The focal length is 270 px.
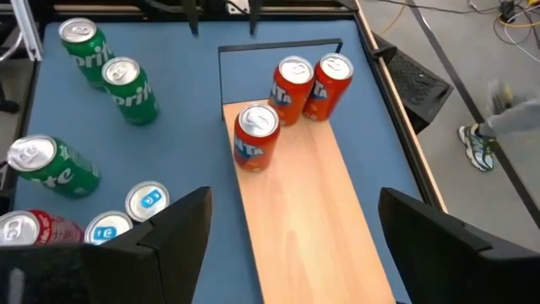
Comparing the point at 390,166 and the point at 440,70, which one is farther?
the point at 440,70

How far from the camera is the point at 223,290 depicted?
423 millimetres

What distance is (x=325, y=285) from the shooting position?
1.335 ft

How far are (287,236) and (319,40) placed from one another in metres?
0.488

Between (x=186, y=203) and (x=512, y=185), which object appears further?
(x=512, y=185)

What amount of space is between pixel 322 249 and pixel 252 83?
1.213 feet

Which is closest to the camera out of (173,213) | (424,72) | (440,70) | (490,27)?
(173,213)

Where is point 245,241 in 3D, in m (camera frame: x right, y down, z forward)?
(-0.047, 0.148, 0.459)

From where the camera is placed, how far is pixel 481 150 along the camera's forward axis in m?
1.693

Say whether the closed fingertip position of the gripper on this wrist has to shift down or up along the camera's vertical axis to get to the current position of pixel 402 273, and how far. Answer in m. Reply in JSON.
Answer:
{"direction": "down", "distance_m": 0.020}

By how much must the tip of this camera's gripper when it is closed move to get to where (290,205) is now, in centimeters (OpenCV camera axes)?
(1.7, 6.8, 34.3)

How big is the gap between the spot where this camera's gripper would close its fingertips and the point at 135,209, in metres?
0.290

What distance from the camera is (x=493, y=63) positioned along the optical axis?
206.4 centimetres

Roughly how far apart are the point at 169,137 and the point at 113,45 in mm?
258

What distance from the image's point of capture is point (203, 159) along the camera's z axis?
0.510 metres

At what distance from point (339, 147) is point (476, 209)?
1420 mm

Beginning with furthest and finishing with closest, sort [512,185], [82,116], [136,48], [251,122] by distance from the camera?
[512,185] > [136,48] > [82,116] > [251,122]

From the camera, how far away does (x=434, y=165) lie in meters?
1.595

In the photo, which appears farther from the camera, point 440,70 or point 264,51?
point 440,70

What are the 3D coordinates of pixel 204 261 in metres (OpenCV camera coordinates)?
(-0.111, 0.174, 0.437)

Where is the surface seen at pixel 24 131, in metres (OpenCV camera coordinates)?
(-0.444, -0.039, 0.481)

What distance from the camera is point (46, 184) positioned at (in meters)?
0.369

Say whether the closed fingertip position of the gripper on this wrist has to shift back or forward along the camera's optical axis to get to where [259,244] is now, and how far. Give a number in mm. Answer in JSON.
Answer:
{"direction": "forward", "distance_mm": 309}

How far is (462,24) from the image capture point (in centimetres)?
221.9

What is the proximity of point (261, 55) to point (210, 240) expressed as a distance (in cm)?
42.0

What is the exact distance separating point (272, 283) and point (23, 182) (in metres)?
0.436

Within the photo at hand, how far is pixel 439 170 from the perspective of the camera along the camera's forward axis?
5.211 feet
